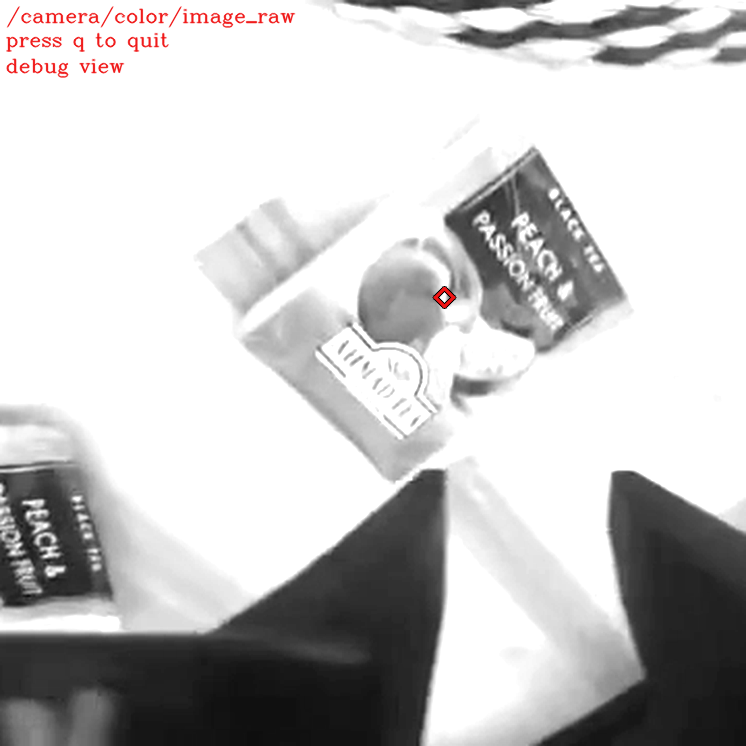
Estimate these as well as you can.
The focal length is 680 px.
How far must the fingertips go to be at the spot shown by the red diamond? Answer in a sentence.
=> Measured at the fingertips, my distance to the spot shown by the red diamond is 0.062m.
